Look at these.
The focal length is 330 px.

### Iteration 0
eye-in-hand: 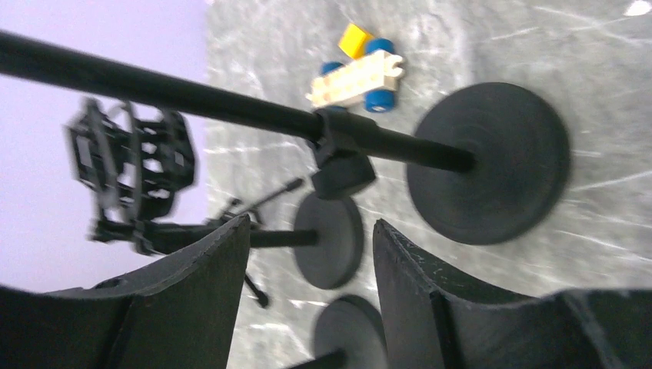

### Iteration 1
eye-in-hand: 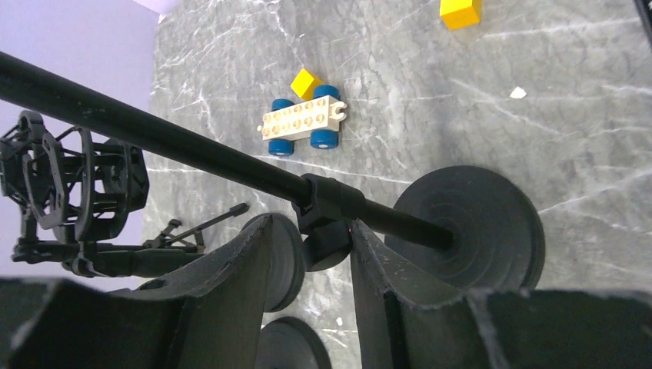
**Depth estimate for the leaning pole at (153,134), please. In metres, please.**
0.106m

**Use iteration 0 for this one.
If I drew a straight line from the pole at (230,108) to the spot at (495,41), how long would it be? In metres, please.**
0.210m

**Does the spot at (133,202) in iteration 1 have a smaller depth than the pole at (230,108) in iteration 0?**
Nope

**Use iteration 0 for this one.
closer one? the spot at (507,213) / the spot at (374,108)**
The spot at (507,213)

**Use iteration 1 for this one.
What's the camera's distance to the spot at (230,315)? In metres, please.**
0.080m

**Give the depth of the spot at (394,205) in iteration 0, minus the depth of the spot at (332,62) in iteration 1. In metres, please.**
-0.067m

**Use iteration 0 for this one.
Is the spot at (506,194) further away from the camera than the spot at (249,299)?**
Nope

